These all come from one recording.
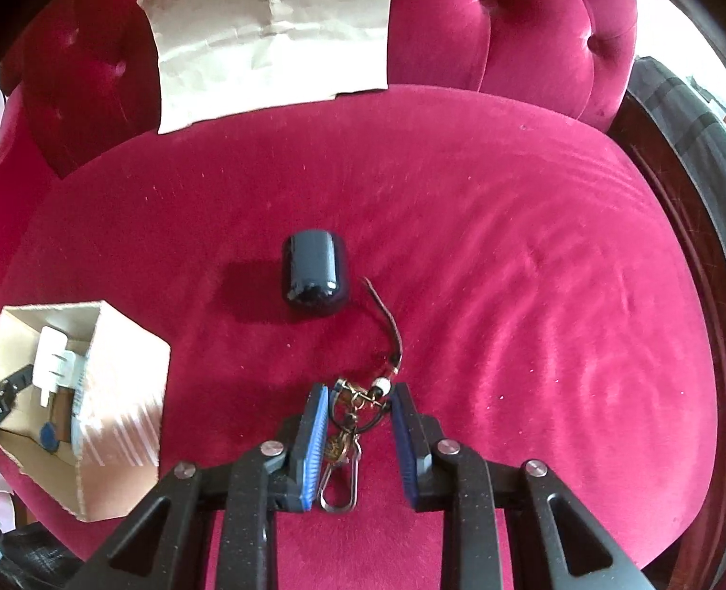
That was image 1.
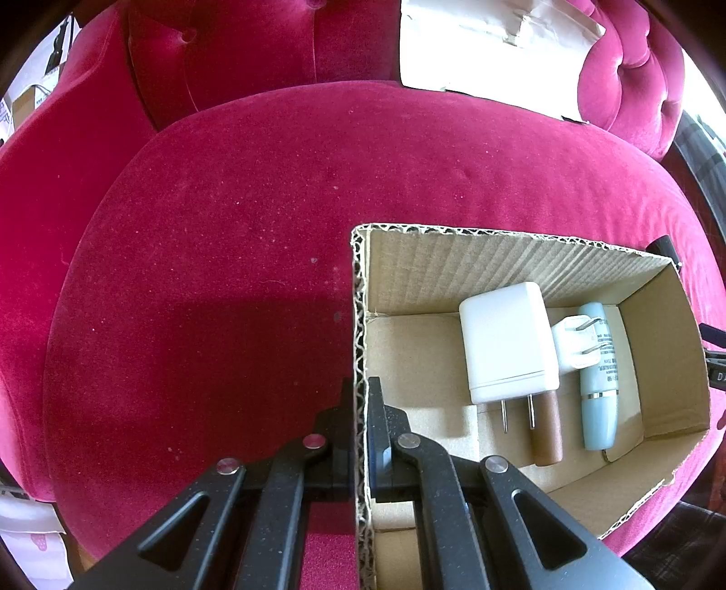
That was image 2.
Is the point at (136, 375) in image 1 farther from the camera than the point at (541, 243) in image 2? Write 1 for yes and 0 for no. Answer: 1
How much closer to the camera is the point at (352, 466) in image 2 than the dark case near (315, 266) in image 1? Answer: 8.1cm.
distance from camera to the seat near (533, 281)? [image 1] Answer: 17.9cm.
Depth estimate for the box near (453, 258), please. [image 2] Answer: 9.9cm.
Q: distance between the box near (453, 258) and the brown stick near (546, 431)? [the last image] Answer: 9.8cm.
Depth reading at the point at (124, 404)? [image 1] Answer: 11.2cm.
